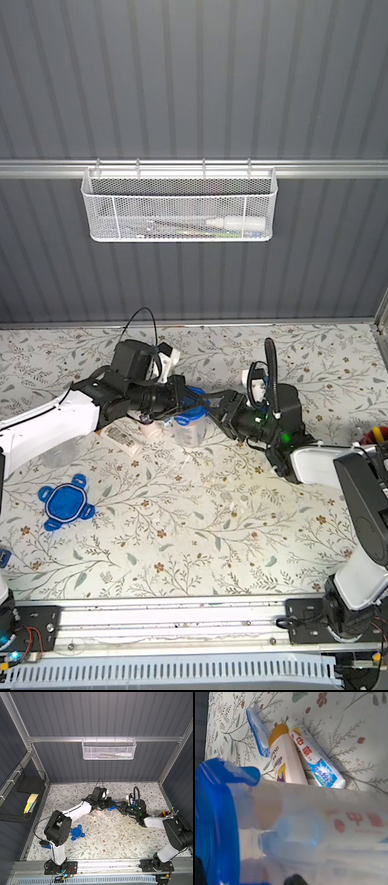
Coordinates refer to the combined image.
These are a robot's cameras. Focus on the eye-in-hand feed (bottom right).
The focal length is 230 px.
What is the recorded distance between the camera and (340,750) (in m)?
0.245

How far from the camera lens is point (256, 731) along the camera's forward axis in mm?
356

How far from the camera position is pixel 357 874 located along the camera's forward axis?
13.5 centimetres

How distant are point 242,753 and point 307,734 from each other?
19.7cm

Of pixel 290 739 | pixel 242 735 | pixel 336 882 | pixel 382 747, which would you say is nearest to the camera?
pixel 336 882

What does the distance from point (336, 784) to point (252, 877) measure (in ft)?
0.509

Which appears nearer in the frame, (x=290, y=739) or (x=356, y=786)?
(x=356, y=786)

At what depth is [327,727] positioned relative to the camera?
259 mm

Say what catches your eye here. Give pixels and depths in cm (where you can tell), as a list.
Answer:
- white bottle [285,759]: 27.4 cm
- toothpaste tube [316,762]: 25.0 cm
- blue clip lid [210,838]
- clear jar [351,849]
- blue toothbrush [256,730]: 35.7 cm

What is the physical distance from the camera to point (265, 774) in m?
0.363

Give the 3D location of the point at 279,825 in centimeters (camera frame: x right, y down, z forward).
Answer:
(-0.7, 1.5, 11.0)

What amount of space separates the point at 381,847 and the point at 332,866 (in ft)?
0.111

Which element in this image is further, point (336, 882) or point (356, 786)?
point (356, 786)

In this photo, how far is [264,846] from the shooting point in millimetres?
102

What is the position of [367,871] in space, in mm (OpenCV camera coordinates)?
(35, 38, 139)

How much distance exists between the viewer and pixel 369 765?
0.219 meters

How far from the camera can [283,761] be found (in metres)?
0.275

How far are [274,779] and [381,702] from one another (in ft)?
0.557
